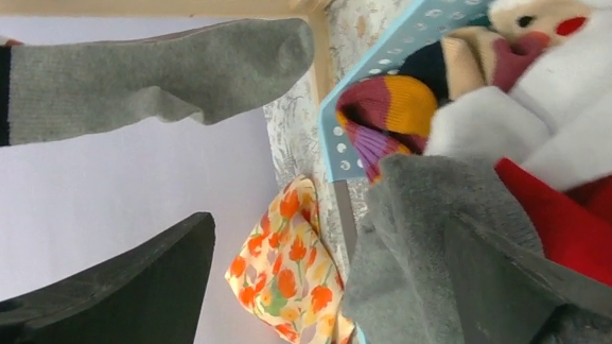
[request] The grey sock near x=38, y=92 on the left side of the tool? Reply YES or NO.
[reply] YES.
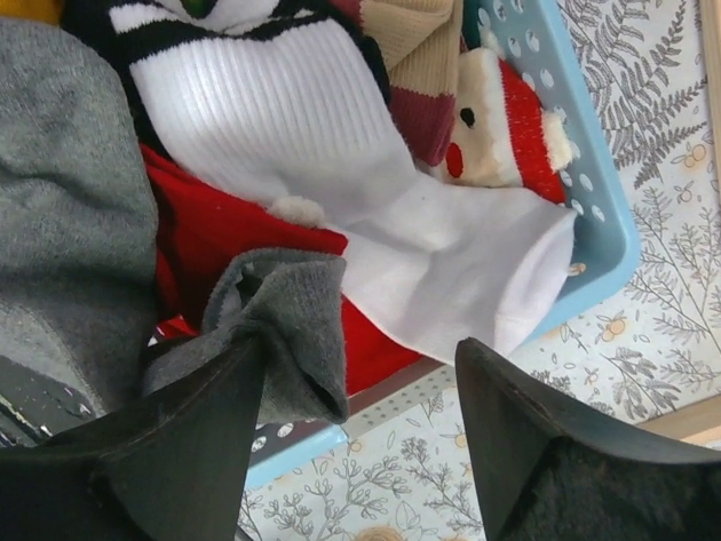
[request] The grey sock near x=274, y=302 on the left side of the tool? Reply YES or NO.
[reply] YES.
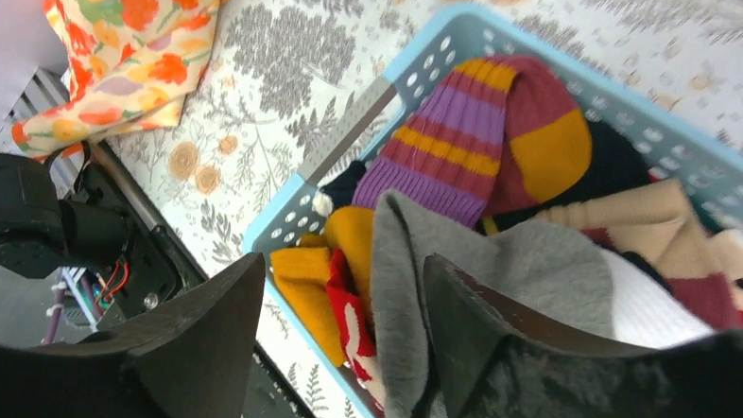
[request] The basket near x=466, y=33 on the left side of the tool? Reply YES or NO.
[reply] NO.
